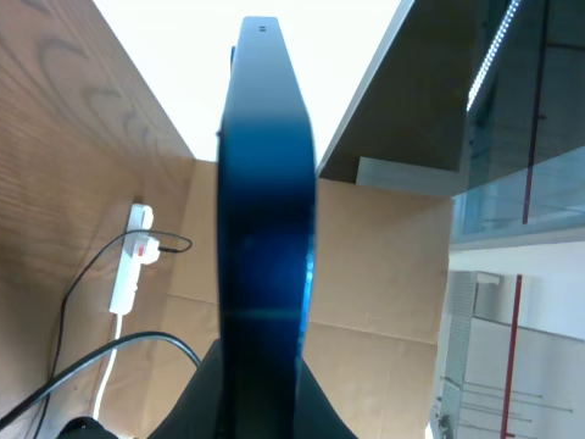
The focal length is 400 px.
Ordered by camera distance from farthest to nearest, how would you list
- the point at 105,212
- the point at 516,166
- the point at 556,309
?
the point at 516,166 > the point at 556,309 > the point at 105,212

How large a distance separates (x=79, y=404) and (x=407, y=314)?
83.0cm

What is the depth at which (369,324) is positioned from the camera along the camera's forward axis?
1115mm

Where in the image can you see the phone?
[267,183]

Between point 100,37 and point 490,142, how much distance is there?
345.3 centimetres

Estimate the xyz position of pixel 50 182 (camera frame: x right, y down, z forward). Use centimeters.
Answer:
(-28.4, -4.4, 43.9)

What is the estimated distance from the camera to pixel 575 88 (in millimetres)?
3104

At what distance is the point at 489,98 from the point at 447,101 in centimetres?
260.9

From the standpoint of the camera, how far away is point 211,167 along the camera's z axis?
3.841ft

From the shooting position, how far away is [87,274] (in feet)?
1.889

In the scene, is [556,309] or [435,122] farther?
[556,309]

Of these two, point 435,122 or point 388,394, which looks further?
point 435,122

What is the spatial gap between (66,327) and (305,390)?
587 millimetres

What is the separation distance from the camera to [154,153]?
78.7 cm

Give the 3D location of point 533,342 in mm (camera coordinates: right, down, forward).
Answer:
(1833, 940, 3183)

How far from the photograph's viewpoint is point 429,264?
1133 millimetres

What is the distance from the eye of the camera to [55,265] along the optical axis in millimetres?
484

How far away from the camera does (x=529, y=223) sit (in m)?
3.030
